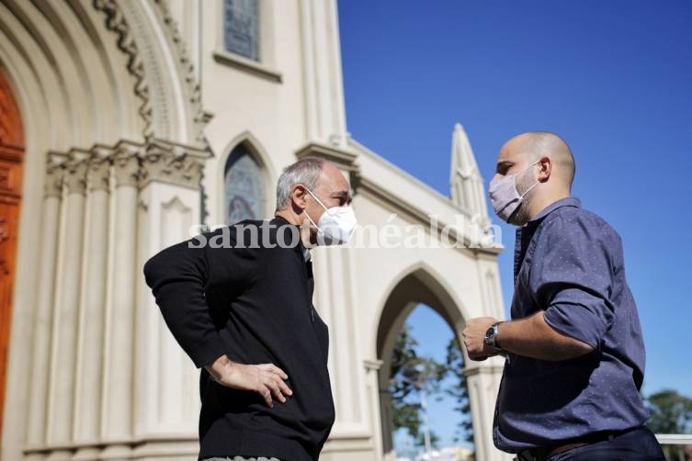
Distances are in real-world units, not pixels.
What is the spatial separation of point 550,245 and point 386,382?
15.3 m

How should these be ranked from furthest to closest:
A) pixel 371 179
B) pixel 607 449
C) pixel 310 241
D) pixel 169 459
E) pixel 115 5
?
pixel 371 179
pixel 115 5
pixel 169 459
pixel 310 241
pixel 607 449

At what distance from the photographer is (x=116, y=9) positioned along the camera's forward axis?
831 cm

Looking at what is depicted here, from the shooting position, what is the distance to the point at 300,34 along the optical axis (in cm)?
1167

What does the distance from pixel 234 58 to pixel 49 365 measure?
5.21 meters

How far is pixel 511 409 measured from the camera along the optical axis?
89.0 inches

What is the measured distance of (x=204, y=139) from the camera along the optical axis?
9.50 metres

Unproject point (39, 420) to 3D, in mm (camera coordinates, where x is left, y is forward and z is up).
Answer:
(3328, 7473, -2064)

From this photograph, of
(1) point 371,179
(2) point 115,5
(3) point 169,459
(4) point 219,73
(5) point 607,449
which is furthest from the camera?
(1) point 371,179

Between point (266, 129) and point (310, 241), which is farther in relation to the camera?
point (266, 129)

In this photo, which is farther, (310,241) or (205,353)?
(310,241)

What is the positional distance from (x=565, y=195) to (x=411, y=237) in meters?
10.6

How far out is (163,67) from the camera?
27.8 feet

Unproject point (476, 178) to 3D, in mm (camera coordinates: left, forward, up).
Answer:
(-3021, 15906, 1202)

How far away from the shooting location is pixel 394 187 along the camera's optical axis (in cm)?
1316

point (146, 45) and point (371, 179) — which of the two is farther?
point (371, 179)

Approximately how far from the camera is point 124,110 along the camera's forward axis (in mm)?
8320

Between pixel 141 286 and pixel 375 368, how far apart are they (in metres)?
5.44

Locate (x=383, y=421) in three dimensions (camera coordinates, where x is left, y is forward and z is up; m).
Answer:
(-0.89, 16.28, -4.54)

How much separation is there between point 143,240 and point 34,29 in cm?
300

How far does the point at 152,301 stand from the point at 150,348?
1.77 ft

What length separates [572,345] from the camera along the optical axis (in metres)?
2.02

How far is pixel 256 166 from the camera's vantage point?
405 inches
